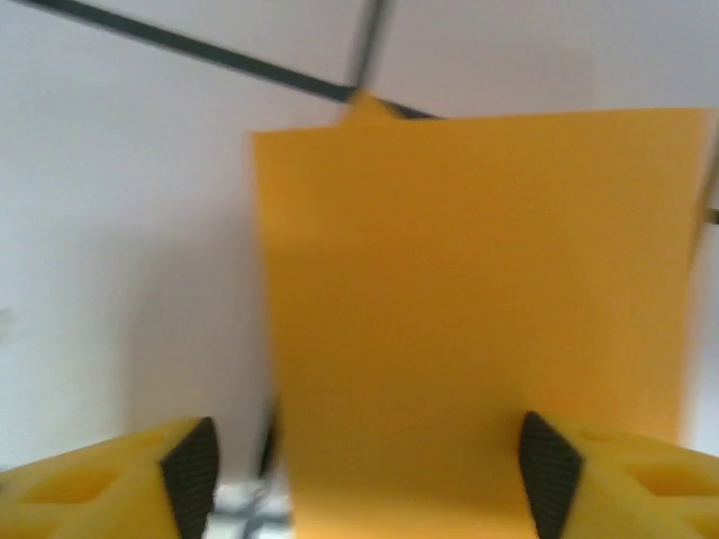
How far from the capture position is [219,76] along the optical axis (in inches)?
3.74

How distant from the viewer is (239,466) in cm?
10.3

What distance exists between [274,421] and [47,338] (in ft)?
0.170

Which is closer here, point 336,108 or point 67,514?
point 67,514

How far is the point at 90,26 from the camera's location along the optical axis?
3.54 inches

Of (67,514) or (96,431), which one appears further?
(96,431)

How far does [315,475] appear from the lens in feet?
0.341

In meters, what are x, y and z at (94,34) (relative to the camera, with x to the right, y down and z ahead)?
(-0.054, -0.049, 0.090)

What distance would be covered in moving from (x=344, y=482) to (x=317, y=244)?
5.7cm

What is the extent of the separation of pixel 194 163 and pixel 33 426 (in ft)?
0.217

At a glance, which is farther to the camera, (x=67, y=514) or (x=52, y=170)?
(x=52, y=170)

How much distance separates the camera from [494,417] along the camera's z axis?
0.358 feet

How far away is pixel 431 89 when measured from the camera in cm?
10.3

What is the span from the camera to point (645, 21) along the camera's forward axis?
0.111m

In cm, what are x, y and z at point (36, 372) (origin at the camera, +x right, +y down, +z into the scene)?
(-6.9, 2.1, 9.3)

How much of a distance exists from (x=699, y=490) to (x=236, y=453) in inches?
3.43

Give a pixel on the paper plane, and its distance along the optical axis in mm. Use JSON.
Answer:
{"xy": [472, 303], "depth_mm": 107}

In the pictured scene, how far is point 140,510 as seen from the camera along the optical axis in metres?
0.064
